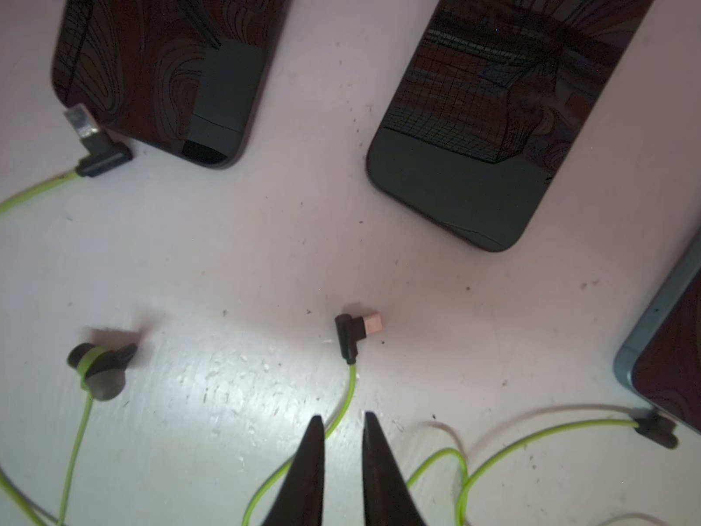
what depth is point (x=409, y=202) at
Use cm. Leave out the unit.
12.2
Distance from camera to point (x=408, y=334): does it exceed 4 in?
yes
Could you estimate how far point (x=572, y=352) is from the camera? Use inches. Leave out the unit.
5.5
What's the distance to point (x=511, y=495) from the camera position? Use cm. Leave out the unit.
14.8
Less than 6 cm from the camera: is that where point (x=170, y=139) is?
no
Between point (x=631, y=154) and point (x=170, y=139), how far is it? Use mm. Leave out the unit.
193
